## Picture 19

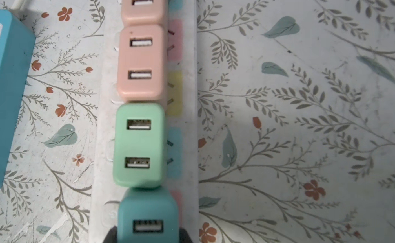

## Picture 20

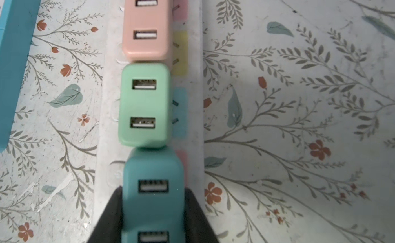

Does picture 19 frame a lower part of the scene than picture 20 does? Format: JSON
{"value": "no"}
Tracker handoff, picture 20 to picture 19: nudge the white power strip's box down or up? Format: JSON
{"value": "down"}
